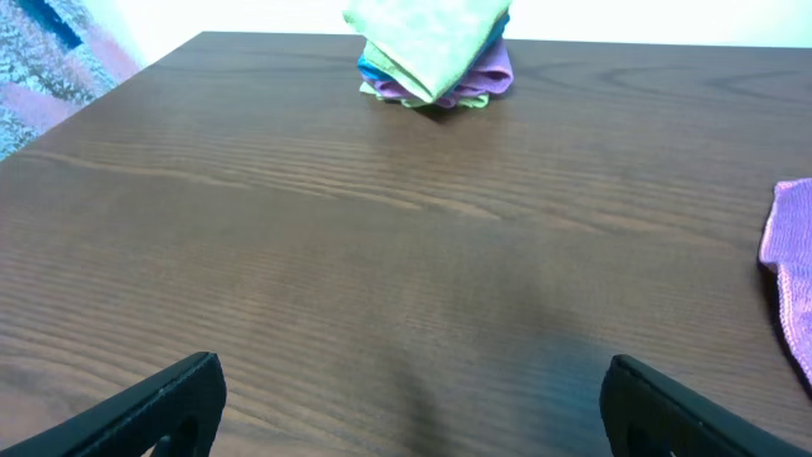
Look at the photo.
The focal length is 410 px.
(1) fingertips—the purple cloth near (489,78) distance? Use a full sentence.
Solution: Distance from the claw tips to the purple cloth near (489,78) is estimated at 38.5 centimetres.
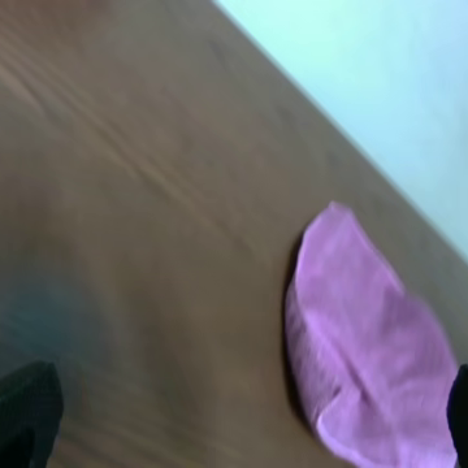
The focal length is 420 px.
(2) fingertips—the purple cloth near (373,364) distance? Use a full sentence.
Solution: Distance from the claw tips to the purple cloth is estimated at 32.9 centimetres.
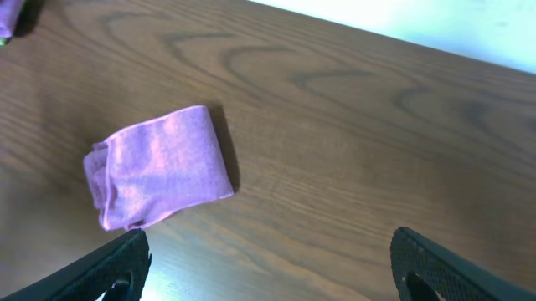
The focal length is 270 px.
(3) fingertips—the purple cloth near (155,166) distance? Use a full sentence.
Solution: Distance from the claw tips to the purple cloth near (155,166) is estimated at 27.0 centimetres.
